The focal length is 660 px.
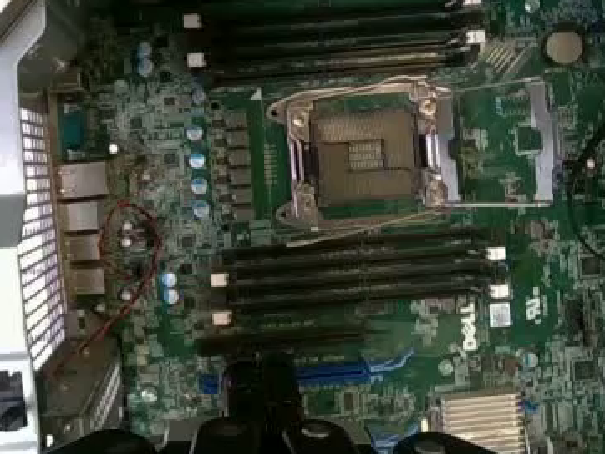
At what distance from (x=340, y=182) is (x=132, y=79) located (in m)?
0.127

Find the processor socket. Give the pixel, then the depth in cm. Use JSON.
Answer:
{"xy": [363, 152], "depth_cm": 36.6}

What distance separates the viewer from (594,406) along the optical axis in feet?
1.303

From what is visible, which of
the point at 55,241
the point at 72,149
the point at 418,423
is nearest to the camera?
the point at 55,241

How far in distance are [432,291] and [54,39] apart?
239mm

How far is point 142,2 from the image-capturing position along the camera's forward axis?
329 mm

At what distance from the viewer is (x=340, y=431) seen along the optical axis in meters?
0.114

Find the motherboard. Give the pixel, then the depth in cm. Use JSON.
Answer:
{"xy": [179, 164], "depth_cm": 35.3}

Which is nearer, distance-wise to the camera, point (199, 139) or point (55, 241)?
point (55, 241)

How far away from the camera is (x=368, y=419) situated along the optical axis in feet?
1.258

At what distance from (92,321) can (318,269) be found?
126 mm

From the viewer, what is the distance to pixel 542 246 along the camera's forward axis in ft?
1.268

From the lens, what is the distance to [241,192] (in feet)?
1.162

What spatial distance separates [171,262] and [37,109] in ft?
0.365

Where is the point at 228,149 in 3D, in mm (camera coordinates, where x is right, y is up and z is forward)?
(-41, 42, 356)

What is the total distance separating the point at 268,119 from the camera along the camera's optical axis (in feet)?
1.175

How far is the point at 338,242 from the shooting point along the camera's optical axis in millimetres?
368

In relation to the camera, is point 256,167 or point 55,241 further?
point 256,167

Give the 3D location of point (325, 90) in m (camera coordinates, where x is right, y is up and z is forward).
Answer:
(0.012, 0.074, 0.359)
